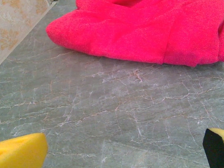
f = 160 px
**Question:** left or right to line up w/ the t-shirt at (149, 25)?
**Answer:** right

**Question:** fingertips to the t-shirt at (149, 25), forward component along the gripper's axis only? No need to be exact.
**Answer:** 14 cm

